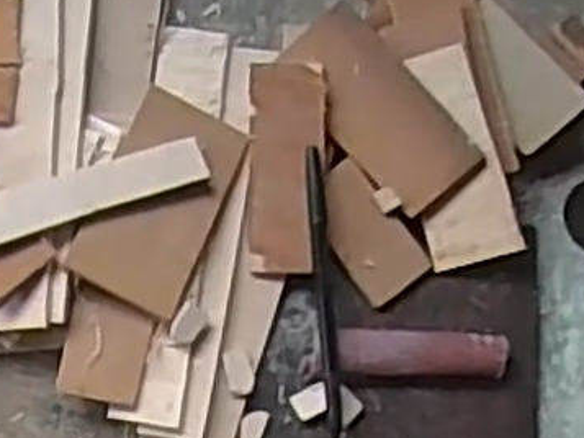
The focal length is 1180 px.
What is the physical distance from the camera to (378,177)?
634 mm

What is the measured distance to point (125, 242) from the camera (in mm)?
597

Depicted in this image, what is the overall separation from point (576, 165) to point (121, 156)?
0.809 feet

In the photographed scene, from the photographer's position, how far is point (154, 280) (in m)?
0.597

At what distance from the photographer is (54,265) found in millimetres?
582

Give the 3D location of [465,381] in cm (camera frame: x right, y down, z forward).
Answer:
(8.8, 8.5, 63.0)

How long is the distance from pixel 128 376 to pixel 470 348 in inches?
6.89

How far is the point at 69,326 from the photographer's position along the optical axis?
0.590 m

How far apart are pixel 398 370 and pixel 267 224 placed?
10.0 cm

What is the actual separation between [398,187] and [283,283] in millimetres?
77

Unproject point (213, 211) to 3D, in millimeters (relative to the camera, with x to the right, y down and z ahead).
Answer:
(-41, -4, 613)

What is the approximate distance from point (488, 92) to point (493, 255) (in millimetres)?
84

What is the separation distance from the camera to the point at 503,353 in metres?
0.626

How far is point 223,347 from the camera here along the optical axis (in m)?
0.610

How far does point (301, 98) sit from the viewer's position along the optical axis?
0.626m

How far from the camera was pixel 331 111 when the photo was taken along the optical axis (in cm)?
63.4

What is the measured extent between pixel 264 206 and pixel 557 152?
0.530 ft

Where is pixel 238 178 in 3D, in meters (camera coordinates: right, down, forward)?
(-0.028, -0.021, 0.620)
